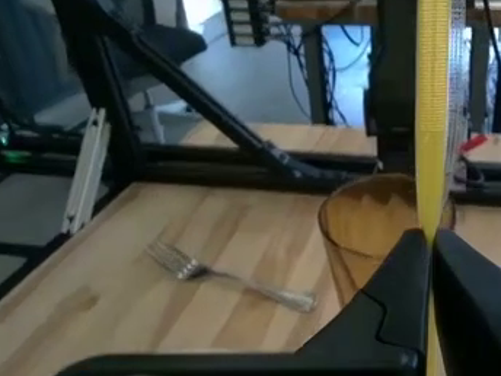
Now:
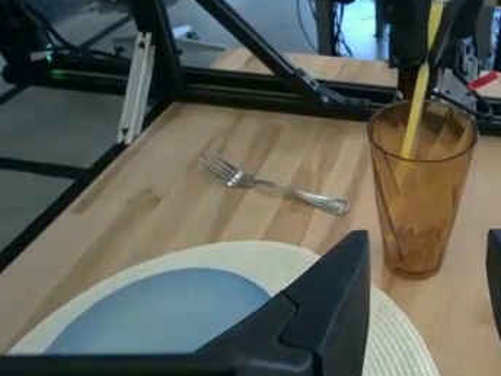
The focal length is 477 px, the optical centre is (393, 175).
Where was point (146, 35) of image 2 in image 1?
[100, 112]
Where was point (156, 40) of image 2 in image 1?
[111, 116]
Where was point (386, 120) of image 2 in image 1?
[349, 196]
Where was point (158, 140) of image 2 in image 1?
[107, 228]
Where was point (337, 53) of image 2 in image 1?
[329, 119]
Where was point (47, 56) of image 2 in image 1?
[1, 138]
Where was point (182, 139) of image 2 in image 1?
[136, 224]
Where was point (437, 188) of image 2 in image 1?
hidden
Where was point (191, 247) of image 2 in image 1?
hidden
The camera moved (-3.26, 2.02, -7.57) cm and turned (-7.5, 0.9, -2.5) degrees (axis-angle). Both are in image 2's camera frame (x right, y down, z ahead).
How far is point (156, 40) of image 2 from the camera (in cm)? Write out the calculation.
Match in image 1: (111, 116)
Lens distortion: small
Corrected for the turn = (111, 116) rotated by (7.5, -0.9, 2.5) degrees = (97, 37)
Parallax in x = 97 - 156 = -59 px
Pixels from centre = 97 - 393 = -296 px
Depth = (focal length · move right - pixels from centre · move ahead) / parallax = (477 · (-3.26) - (-296) · (-7.57)) / (-59) = (-1555.02 - 2240.72) / (-59) = -3795.74 / (-59) = 64.3 cm
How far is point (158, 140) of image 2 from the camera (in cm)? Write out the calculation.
Match in image 1: (107, 228)
Lens distortion: small
Corrected for the turn = (107, 228) rotated by (7.5, -0.9, 2.5) degrees = (97, 153)
Parallax in x = 97 - 158 = -61 px
Pixels from centre = 97 - 393 = -296 px
Depth = (focal length · move right - pixels from centre · move ahead) / parallax = (477 · (-3.26) - (-296) · (-7.57)) / (-61) = (-1555.02 - 2240.72) / (-61) = -3795.74 / (-61) = 62.2 cm
